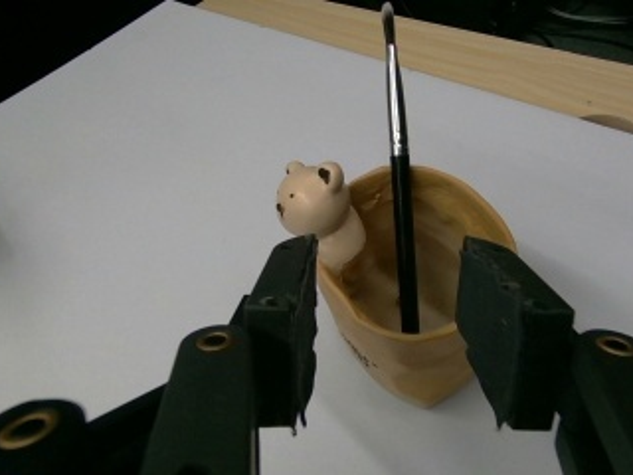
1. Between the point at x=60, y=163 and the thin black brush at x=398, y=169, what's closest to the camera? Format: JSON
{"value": "thin black brush at x=398, y=169"}
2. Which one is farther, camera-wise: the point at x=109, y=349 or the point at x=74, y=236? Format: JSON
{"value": "point at x=74, y=236"}
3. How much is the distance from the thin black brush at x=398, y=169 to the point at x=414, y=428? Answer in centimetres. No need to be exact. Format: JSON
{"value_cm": 11}
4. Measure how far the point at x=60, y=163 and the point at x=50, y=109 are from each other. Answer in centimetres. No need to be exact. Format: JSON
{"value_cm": 11}
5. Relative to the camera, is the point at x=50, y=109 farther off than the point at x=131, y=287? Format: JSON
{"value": true}
